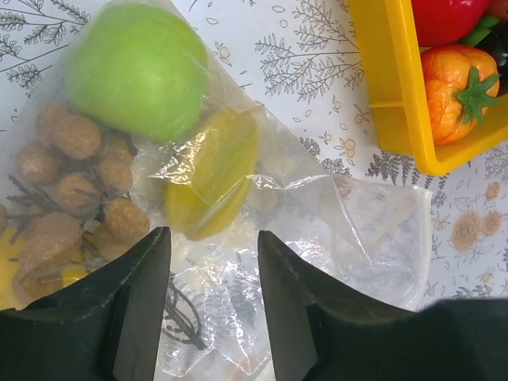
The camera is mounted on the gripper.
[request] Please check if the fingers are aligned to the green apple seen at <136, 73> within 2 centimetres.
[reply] no
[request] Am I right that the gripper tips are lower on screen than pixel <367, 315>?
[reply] no
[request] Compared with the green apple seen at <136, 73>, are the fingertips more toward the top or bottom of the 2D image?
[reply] bottom
